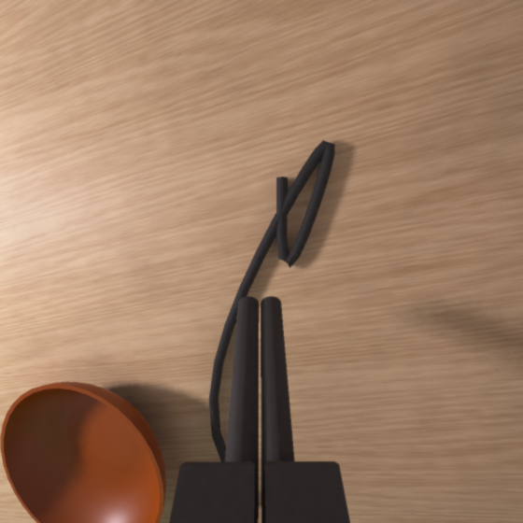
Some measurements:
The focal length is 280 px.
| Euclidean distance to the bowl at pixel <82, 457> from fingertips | 22.4 cm |
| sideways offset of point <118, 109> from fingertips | 9.3 cm left |
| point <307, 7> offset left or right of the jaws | 2.7 cm right |
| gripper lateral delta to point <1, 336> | 21.9 cm left |
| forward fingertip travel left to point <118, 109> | 11.1 cm |
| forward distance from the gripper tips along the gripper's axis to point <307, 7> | 10.9 cm |
